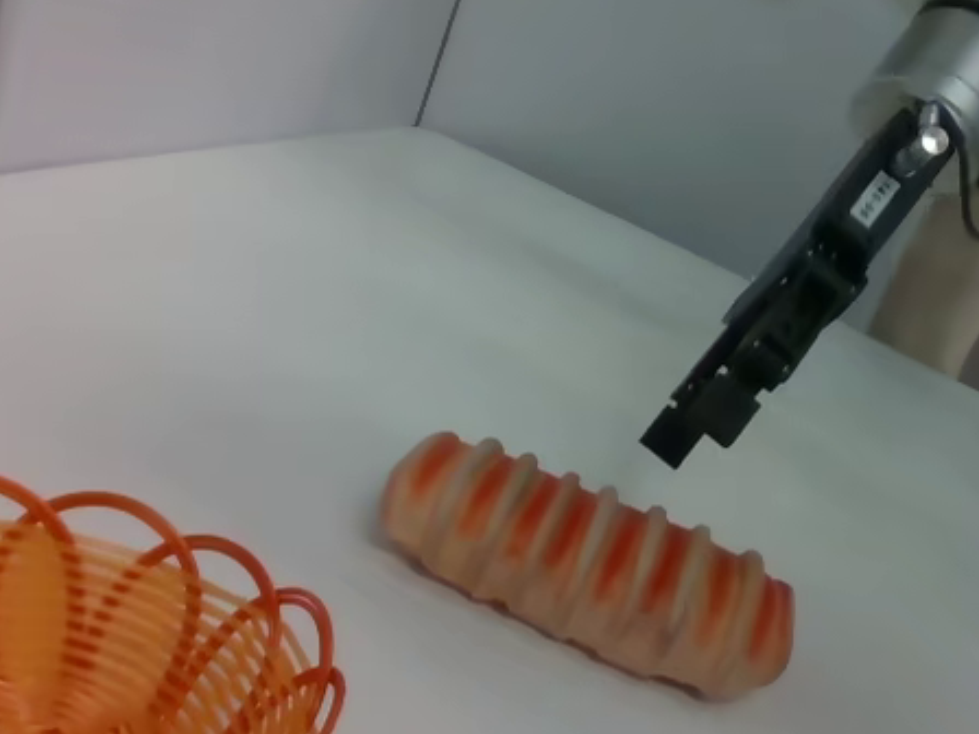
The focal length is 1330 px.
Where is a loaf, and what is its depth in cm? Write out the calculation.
Pixel: (615, 579)
Endpoints: (392, 476), (789, 655)
Span in the image = √((789 − 392)² + (655 − 476)²) = 435 px
Actual span ≈ 13.7 cm
Depth = focal length × actual span ÷ span in the image = 1330 × 13.7 ÷ 435 = 41.9 cm
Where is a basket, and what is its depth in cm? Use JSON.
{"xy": [123, 721], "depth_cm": 30.0}
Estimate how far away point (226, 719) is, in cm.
30.1
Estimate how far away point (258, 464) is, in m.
0.452
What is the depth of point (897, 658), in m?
0.489
